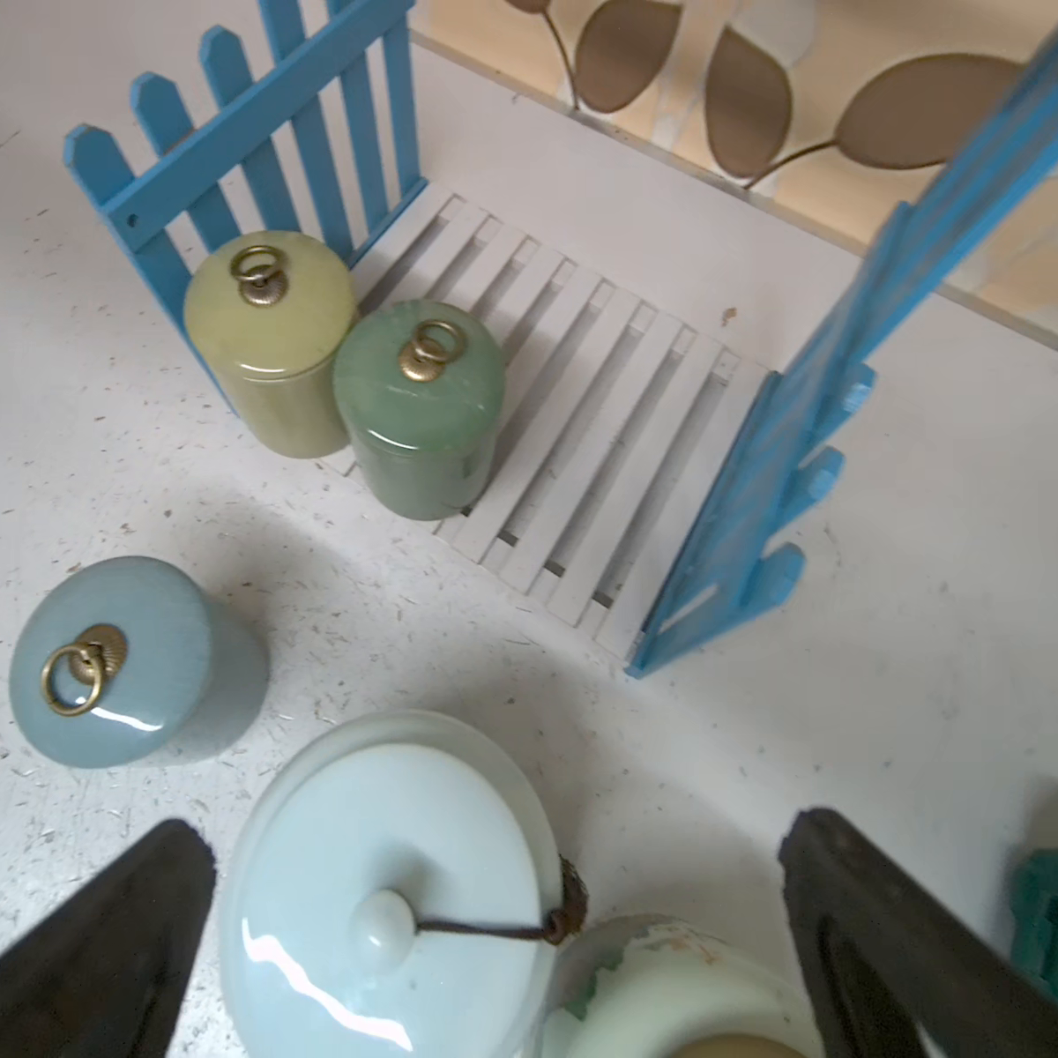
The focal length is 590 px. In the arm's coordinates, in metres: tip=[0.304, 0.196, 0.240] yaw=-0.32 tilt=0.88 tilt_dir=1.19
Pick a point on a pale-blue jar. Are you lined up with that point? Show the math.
Pale-blue jar: pixel (386, 914)
Going straight down, the gripper lands at: (467, 823)
Offset right in the image ≈ -0.026 m
Offset up in the image ≈ -0.024 m
Image right, in the arm's axes = (cos(yaw), sin(yaw)) = (cos(-0.32), sin(-0.32)) = (0.949, -0.315)
Image up, in the arm's axes = (-sin(yaw), cos(yaw)) = (0.315, 0.949)
Move = offset right × image right + offset up × image up = -0.026 × (0.949, -0.315) + (-0.024) × (0.315, 0.949) = (-0.032, -0.015) m
New position = tip + move = (0.304, 0.196) + (-0.032, -0.015) = (0.272, 0.181) m
Distance to move = √((-0.032)² + (-0.015)²) = 0.035 m
Lined up (within 0.02 m)? 0.035 ≥ 0.02, so no
